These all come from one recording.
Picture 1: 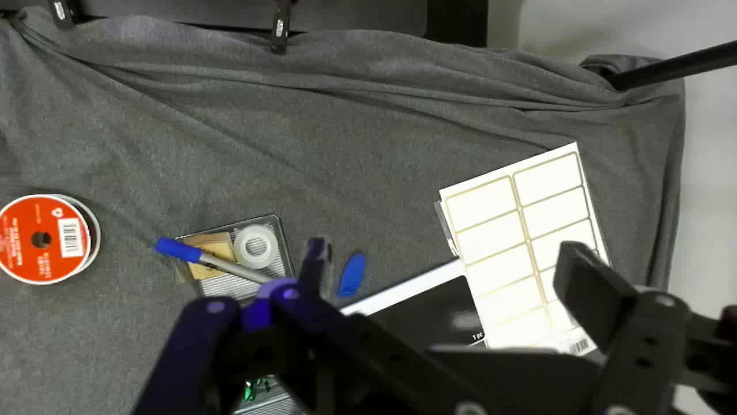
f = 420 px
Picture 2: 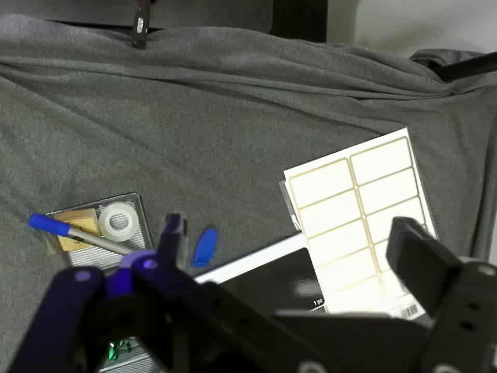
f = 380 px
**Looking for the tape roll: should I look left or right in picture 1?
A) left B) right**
A

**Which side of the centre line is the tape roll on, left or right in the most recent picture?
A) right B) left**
B

